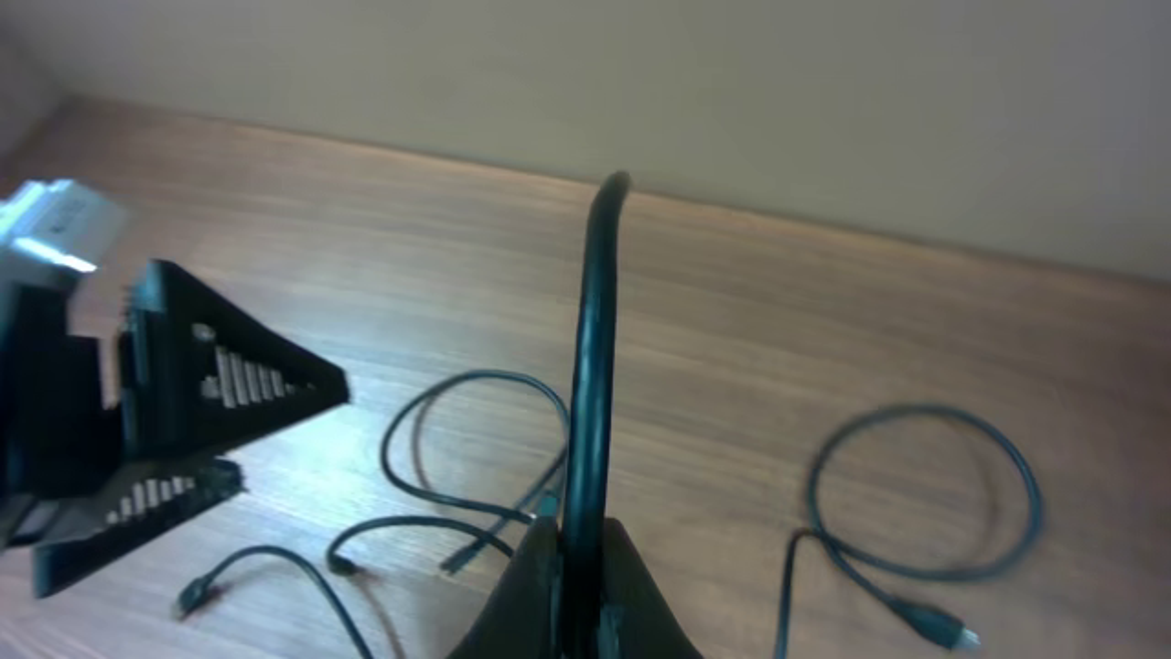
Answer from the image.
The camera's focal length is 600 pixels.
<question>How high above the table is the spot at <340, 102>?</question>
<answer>Its height is 52 mm.</answer>
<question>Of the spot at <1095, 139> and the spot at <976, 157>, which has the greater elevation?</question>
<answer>It's the spot at <1095, 139>.</answer>
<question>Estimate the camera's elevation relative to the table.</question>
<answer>It's 451 mm up.</answer>
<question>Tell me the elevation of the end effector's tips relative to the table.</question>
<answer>I'd estimate 351 mm.</answer>
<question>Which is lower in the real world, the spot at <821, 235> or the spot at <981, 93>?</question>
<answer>It's the spot at <821, 235>.</answer>
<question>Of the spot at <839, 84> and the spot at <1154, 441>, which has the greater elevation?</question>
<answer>The spot at <839, 84> is higher.</answer>
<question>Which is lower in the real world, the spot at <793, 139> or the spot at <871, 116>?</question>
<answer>The spot at <793, 139> is lower.</answer>
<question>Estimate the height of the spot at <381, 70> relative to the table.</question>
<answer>Its height is 100 mm.</answer>
